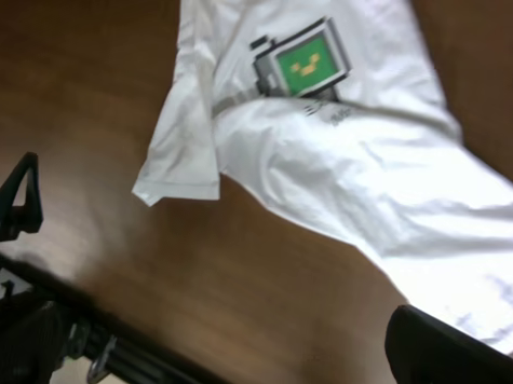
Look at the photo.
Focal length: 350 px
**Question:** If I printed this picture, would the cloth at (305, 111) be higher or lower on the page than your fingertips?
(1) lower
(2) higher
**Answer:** (2) higher

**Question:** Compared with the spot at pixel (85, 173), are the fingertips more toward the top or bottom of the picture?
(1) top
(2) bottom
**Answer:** (2) bottom

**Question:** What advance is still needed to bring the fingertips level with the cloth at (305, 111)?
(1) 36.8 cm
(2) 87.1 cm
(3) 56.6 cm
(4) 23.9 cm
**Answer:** (1) 36.8 cm

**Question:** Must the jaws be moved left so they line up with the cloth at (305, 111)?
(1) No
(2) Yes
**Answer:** (1) No

